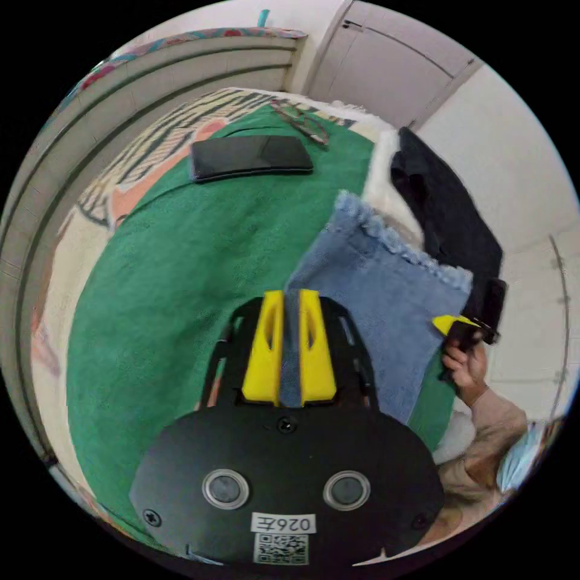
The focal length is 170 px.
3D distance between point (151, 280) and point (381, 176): 324 millimeters.
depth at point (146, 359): 96 millimeters.
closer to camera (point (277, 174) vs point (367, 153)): Point (277, 174).
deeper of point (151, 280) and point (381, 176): Point (381, 176).
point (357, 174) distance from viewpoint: 201 millimeters.
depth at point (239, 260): 134 millimeters.
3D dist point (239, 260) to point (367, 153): 302 millimeters.
